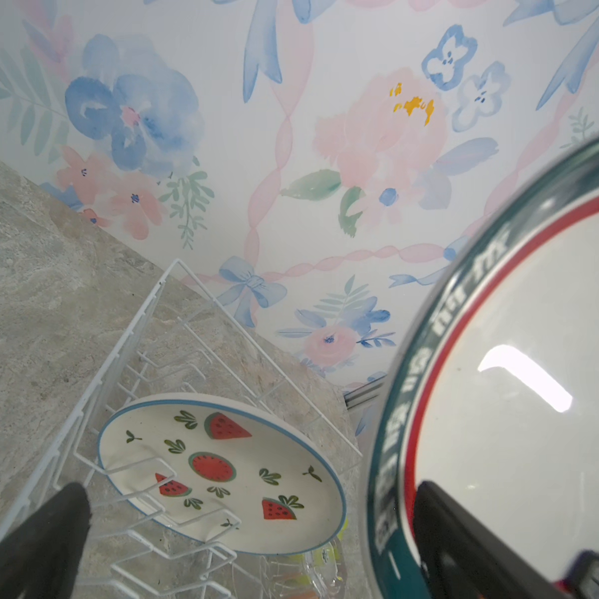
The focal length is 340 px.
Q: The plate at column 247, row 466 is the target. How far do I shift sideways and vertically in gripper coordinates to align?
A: 0.1 cm to the left, 14.1 cm down.
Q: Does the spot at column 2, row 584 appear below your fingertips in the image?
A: Yep.
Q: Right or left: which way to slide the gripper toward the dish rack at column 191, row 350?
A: left
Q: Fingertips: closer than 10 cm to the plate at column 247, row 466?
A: Nope.
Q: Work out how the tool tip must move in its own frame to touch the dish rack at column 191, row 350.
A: 8.5 cm to the left, 18.8 cm down, 35.7 cm forward.
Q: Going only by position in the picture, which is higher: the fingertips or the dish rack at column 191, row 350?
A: The dish rack at column 191, row 350.
